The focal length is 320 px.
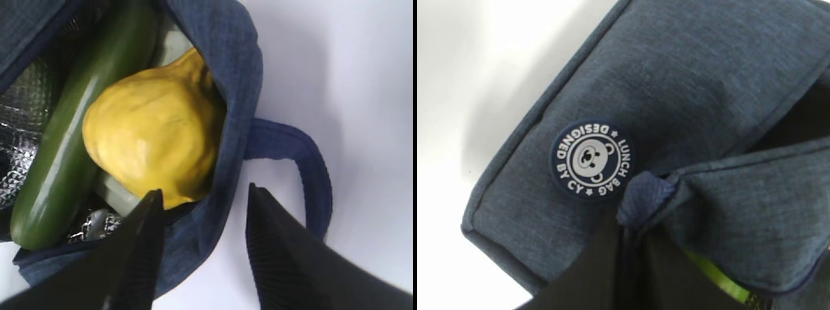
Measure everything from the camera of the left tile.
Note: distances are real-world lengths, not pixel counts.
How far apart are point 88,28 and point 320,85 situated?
0.498 ft

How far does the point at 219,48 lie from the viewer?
125mm

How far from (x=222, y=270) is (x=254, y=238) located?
0.478 feet

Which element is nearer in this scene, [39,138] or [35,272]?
[35,272]

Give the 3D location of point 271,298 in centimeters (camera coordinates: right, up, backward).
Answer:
(1.7, -4.3, -8.8)

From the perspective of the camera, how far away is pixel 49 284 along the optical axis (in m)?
0.064

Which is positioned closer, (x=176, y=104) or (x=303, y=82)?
(x=176, y=104)

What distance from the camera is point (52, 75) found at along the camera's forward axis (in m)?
0.193

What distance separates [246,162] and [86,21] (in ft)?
0.468

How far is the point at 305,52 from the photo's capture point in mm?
226

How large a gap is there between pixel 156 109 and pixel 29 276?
127mm

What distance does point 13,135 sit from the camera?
0.697 ft

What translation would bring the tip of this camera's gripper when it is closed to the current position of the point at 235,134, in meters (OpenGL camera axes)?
(0.012, 0.029, -0.002)

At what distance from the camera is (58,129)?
0.193 m

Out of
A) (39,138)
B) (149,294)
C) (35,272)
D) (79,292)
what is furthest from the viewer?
(39,138)

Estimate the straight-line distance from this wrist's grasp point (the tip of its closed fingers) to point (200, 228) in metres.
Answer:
0.017

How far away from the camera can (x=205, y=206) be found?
131 mm

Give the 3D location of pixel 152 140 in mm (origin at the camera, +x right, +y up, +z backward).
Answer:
(-23, 1, -128)

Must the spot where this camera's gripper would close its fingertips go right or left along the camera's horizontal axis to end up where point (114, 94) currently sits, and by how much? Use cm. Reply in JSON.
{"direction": "left", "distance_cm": 4.0}

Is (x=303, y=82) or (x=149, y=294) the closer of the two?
(x=149, y=294)

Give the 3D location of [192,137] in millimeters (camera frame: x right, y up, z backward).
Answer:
(-6, 2, -131)

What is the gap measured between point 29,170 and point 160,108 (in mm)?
123

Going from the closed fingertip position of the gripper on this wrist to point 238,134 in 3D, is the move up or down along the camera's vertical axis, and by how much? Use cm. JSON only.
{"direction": "up", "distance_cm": 2.9}

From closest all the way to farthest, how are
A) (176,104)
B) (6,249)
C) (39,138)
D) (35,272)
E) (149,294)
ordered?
1. (149,294)
2. (176,104)
3. (35,272)
4. (39,138)
5. (6,249)

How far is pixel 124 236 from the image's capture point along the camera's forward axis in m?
0.083

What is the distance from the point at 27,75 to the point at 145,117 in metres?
0.100

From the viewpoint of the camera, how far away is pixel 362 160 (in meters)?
0.190
